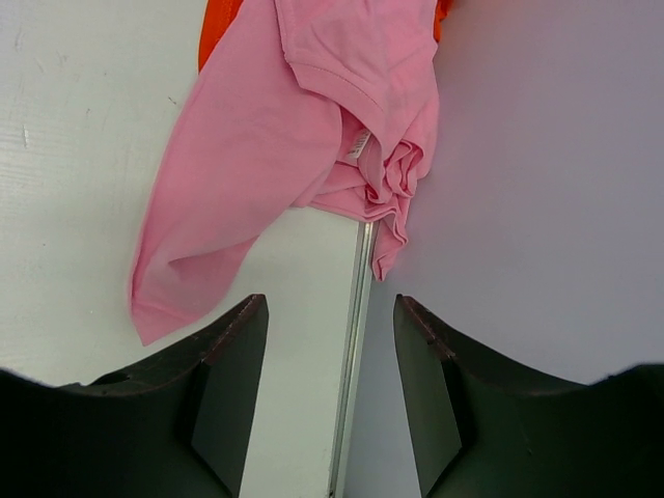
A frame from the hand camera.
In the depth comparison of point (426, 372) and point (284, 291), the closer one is point (426, 372).
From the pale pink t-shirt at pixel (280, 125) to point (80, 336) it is 7.9in.
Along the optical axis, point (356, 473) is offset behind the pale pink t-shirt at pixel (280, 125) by 6.5in.
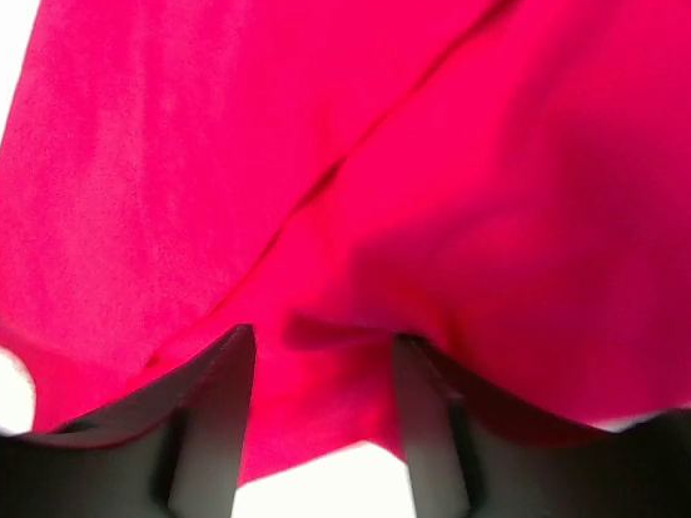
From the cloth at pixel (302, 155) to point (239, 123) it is 0.9in.
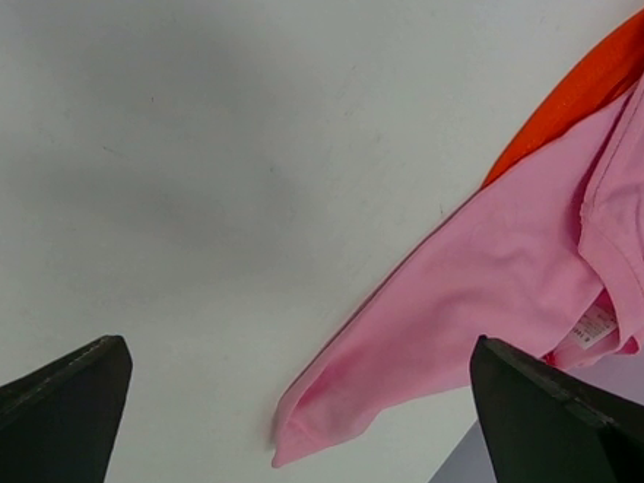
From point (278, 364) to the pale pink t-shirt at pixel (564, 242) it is 7.3in.
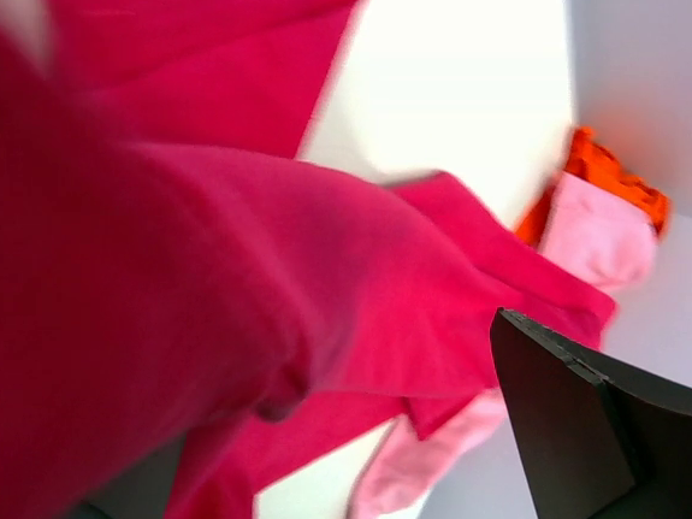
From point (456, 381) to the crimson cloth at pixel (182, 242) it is 9.5in.
